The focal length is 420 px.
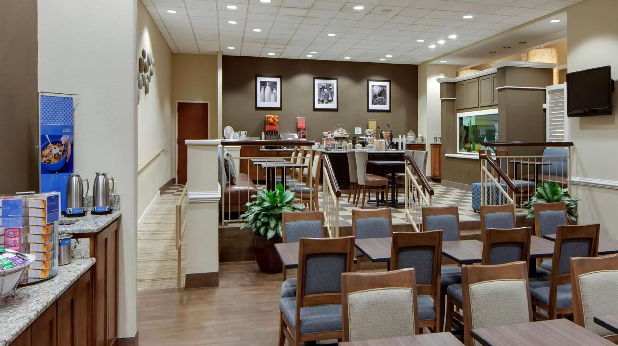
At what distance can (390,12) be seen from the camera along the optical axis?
7234 mm

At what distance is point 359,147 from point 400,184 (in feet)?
7.46

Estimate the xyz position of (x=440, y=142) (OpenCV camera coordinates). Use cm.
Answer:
(353, -82, 1136)

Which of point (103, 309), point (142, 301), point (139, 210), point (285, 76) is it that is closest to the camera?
point (103, 309)

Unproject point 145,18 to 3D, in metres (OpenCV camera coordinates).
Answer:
(-2.74, -2.59, 7.07)

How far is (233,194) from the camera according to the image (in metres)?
5.47

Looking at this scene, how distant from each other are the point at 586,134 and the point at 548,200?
63.2 inches

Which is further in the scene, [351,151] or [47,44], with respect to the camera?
[351,151]

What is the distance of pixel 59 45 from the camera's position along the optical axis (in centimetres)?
271

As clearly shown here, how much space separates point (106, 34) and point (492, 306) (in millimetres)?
2777

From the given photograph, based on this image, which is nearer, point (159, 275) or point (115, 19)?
point (115, 19)

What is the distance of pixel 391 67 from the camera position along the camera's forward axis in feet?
39.2

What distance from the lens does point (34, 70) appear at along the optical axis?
2641 mm

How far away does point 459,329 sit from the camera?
3072 mm

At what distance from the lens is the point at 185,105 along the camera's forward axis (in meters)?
11.0

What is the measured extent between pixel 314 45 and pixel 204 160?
20.4 feet

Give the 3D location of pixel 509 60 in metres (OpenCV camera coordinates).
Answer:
(5.31, -2.97, 11.16)

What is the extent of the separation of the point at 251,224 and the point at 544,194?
383 cm

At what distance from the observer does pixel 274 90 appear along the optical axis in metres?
11.2

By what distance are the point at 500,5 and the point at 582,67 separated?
159cm

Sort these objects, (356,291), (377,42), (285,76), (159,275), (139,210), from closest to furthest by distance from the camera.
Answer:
(356,291) → (159,275) → (139,210) → (377,42) → (285,76)

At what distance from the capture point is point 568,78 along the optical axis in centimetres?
655

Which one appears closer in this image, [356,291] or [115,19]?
[356,291]
